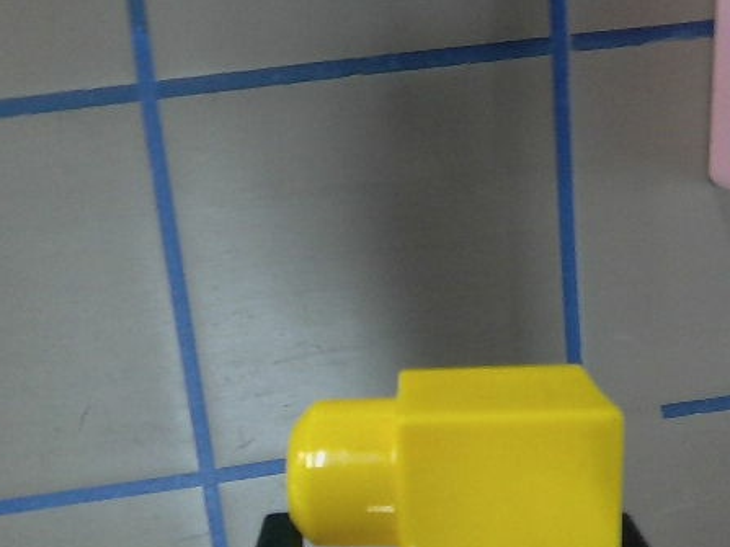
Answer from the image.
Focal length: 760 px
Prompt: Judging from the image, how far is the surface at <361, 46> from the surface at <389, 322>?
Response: ~16.6 cm.

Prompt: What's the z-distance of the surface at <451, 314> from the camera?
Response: ~47.1 cm.

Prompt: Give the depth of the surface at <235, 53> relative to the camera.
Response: ~43.7 cm.

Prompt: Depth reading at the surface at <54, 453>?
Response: ~47.9 cm.

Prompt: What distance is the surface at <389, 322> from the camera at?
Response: ~47.1 cm.

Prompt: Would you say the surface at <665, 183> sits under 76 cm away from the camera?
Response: Yes.

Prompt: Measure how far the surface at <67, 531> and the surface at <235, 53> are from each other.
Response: ~31.7 cm.

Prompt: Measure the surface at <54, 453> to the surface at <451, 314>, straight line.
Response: ~26.2 cm.

